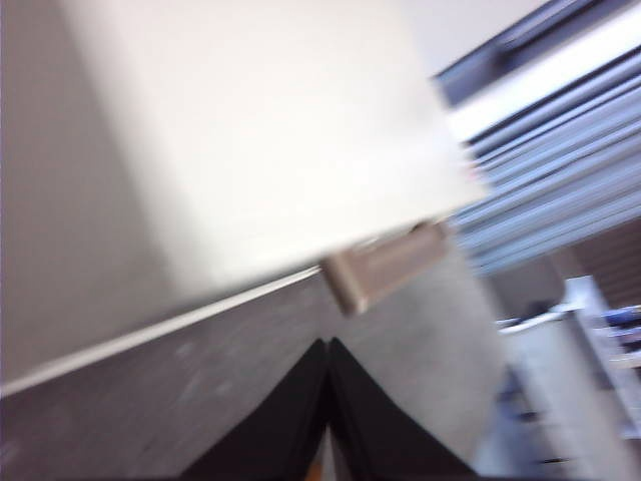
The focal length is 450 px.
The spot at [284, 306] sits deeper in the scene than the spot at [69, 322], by 31 centimeters.
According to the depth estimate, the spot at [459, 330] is 78 centimeters from the camera.
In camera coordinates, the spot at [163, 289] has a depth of 11 centimeters.
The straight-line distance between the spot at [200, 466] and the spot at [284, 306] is 38 centimeters.
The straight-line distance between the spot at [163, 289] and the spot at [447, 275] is 78 centimeters.
